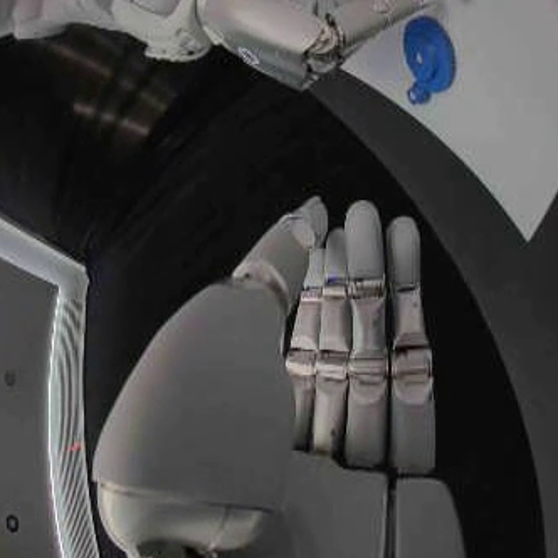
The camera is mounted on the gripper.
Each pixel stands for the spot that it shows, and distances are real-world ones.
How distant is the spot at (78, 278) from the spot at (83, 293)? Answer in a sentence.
The real-world distance between the spot at (83, 293) and the spot at (78, 278) is approximately 98 millimetres.
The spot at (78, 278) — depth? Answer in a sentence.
The distance from the camera to the spot at (78, 278) comes out to 1230 millimetres.
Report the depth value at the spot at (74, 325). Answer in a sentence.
The spot at (74, 325) lies at roughly 1117 millimetres from the camera.
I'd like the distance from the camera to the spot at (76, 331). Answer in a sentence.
The spot at (76, 331) lies at roughly 1110 millimetres from the camera.
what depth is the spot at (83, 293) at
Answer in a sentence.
The photo places the spot at (83, 293) at a depth of 1240 millimetres.
